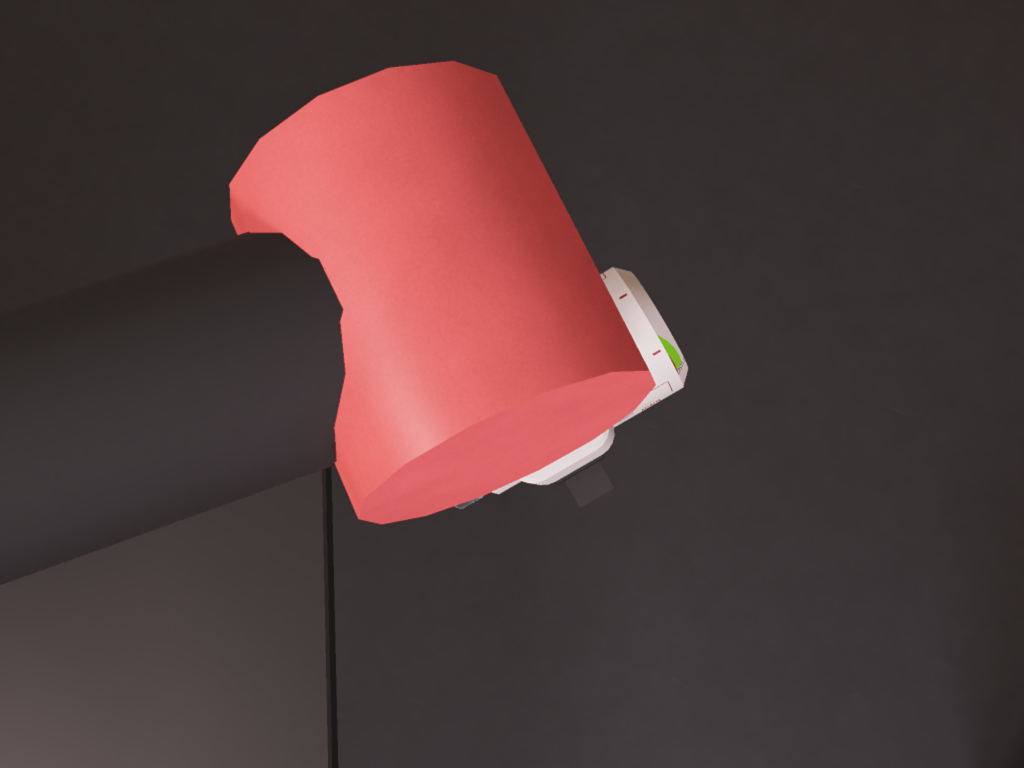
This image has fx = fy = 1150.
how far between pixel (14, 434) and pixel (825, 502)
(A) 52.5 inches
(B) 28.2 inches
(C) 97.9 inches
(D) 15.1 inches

A

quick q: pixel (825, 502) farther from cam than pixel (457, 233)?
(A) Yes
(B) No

A

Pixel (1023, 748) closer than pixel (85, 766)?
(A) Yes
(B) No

B

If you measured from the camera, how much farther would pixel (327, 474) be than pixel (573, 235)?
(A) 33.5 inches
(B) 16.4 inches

B

